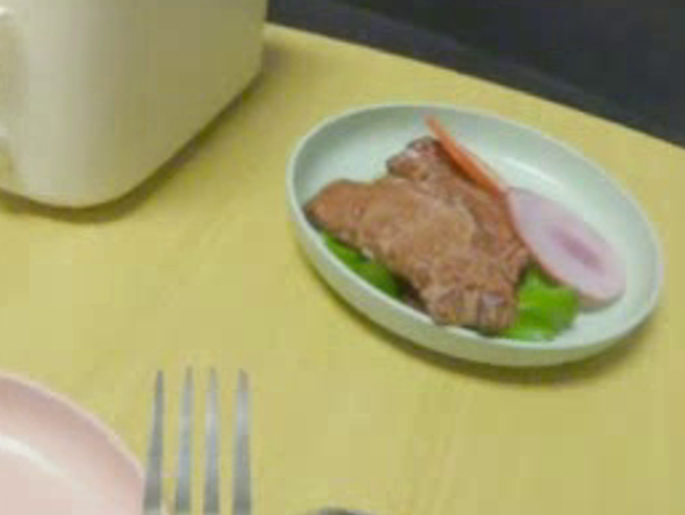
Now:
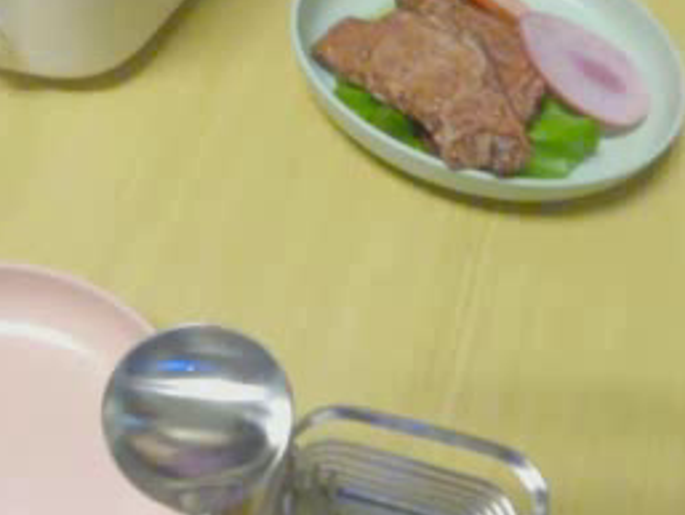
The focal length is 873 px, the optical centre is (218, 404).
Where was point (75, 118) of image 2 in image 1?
[62, 247]
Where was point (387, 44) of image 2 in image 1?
[379, 204]
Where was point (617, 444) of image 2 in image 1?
out of view
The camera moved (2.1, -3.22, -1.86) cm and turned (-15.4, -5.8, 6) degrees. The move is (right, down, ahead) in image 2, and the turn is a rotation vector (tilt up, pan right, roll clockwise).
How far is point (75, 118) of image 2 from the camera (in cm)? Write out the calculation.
In image 1: (62, 247)
Lens distortion: too large to triangulate
Depth ≈ 41.2 cm
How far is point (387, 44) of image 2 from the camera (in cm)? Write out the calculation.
In image 1: (379, 204)
Lens distortion: too large to triangulate
Depth ≈ 37.6 cm
